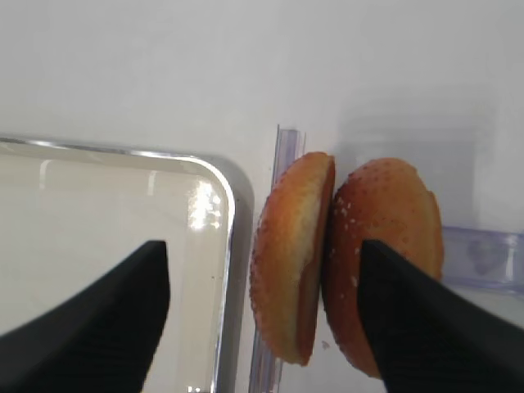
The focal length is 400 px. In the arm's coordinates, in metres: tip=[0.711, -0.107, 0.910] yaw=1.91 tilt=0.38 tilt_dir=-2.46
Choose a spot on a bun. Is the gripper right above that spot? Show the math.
Bun: at (284, 277)
Going straight down, the gripper lands at: (270, 251)
Offset right in the picture ≈ 0.005 m
Offset up in the picture ≈ -0.009 m
Picture right, in the arm's axes = (cos(yaw), sin(yaw)) = (cos(1.91), sin(1.91)) = (-0.333, 0.943)
Picture up, in the arm's axes = (-sin(yaw), cos(yaw)) = (-0.943, -0.333)
Move = offset right × picture right + offset up × picture up = 0.005 × (-0.333, 0.943) + (-0.009) × (-0.943, -0.333) = (0.007, 0.008) m
New position = tip + move = (0.711, -0.107) + (0.007, 0.008) = (0.718, -0.099) m
Distance to move = √(0.007² + 0.008²) = 0.011 m
Lined up (within 0.02 m)? 0.011 < 0.02, so yes
